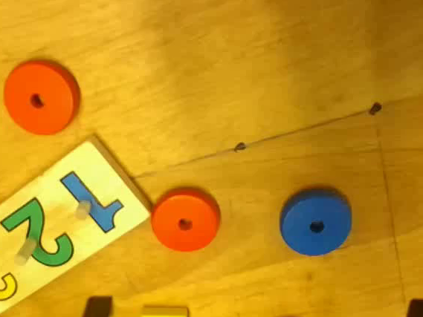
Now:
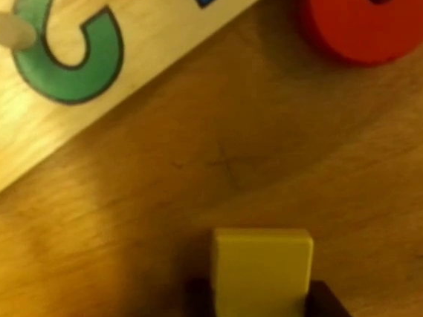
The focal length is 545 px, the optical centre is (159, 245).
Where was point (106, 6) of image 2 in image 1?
[64, 232]
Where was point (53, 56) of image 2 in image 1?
[44, 249]
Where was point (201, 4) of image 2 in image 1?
[105, 232]
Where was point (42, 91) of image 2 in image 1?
[41, 262]
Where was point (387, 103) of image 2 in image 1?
[204, 259]
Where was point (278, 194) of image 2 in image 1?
[156, 295]
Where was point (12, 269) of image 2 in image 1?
out of view
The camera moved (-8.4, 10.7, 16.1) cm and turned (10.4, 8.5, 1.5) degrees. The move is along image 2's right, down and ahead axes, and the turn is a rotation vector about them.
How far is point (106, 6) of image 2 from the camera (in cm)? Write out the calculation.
In image 1: (64, 232)
Lens distortion: small
Without the rotation = (64, 232) rotated by (-10.4, -8.5, -1.5) degrees = (-23, 337)
Parallax in y = 337 − 6 = 331 px
Pixels from centre = 337 − 245 = 92 px
Depth = (focal length × move down − pixels from centre × move ahead) ÷ parallax = (545 × 10.7 − 92 × 16.1) ÷ 331 = (5831.5 − 1481.2) ÷ 331 = 4350.3 ÷ 331 = 13.1 cm
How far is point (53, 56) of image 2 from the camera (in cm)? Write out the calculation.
In image 1: (44, 249)
Lens distortion: small
Without the rotation = (44, 249) rotated by (-10.4, -8.5, -1.5) degrees = (-46, 356)
Parallax in y = 356 − 56 = 300 px
Pixels from centre = 356 − 245 = 111 px
Depth = (focal length × move down − pixels from centre × move ahead) ÷ parallax = (545 × 10.7 − 111 × 16.1) ÷ 300 = (5831.5 − 1787.1) ÷ 300 = 4044.4 ÷ 300 = 13.5 cm
